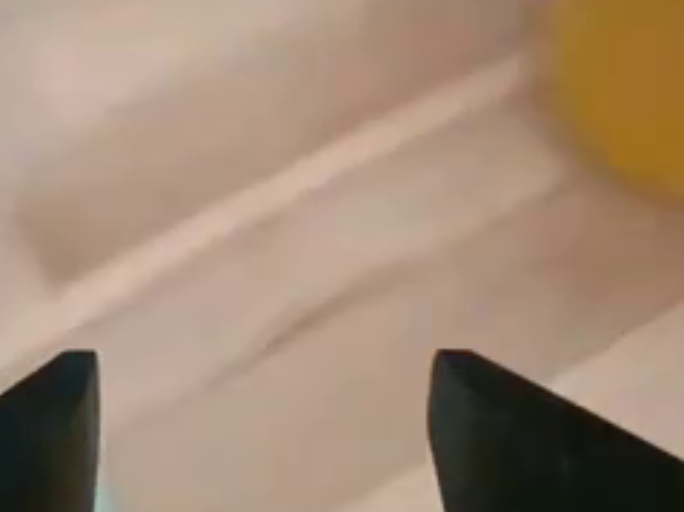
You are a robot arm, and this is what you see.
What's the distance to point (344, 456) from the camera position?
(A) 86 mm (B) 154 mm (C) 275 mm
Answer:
(C) 275 mm
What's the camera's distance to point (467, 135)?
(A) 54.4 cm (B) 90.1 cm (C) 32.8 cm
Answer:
(C) 32.8 cm
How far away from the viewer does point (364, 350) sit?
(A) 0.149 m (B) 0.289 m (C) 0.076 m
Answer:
(B) 0.289 m
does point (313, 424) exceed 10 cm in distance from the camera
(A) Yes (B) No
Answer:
(A) Yes
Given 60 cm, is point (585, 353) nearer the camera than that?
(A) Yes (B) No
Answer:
(A) Yes
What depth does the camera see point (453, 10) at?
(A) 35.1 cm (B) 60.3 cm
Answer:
(A) 35.1 cm
